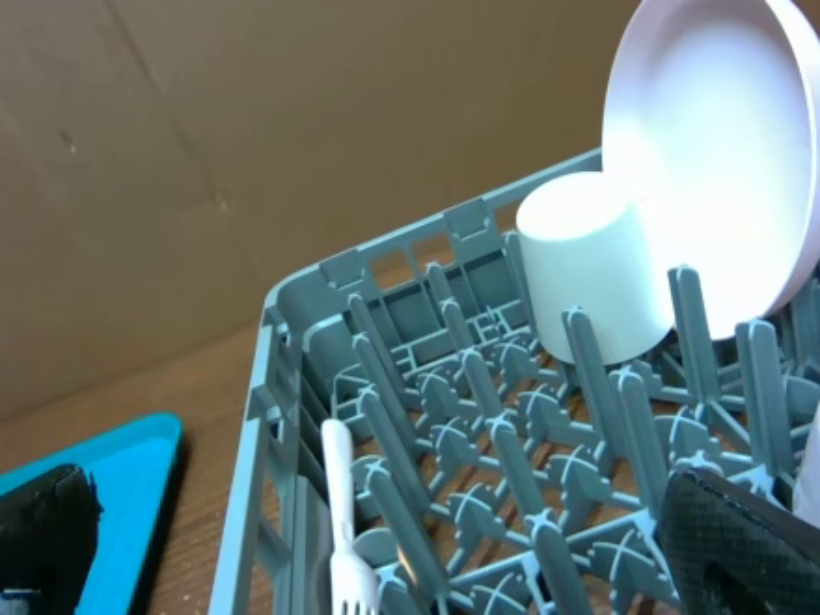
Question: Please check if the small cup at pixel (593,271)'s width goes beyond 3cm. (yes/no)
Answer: yes

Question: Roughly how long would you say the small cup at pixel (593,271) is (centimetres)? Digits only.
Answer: 10.0

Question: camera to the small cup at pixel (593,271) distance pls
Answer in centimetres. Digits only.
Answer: 29.5

